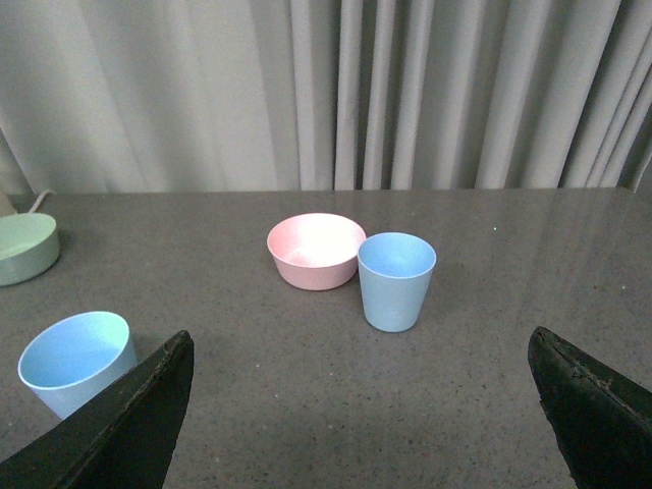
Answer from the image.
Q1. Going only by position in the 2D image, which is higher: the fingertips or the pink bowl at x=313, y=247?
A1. The pink bowl at x=313, y=247.

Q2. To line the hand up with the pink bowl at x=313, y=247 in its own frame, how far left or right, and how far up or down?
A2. Left 27 millimeters and down 202 millimeters.

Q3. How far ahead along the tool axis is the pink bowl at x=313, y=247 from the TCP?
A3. Approx. 400 millimeters.

